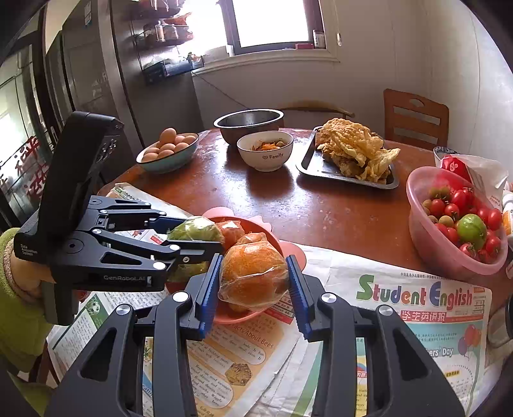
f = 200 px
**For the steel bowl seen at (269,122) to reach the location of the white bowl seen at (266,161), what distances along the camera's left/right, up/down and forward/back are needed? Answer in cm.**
left: 1.4; down: 11.8; back: 7.5

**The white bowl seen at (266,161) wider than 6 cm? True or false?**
true

